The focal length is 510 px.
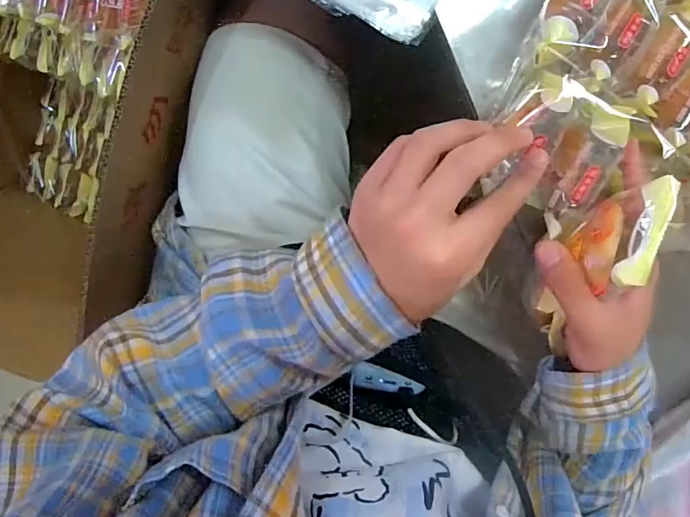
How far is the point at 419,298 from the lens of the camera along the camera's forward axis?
0.279 m

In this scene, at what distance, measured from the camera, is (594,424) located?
29.6 cm

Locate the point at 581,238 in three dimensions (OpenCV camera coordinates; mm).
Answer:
(130, -10, 260)

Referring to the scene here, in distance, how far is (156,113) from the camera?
0.432m

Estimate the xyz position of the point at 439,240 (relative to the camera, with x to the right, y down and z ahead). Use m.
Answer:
(0.048, -0.009, 0.256)

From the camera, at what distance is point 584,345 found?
0.273 meters

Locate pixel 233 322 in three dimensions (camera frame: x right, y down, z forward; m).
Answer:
(-0.069, 0.039, 0.306)

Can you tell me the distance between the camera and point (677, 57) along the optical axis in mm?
252

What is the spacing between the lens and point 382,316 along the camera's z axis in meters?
0.295

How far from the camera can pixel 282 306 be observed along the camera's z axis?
1.035ft

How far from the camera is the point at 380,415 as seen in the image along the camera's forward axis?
0.391m

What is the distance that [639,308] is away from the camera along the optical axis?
280 millimetres
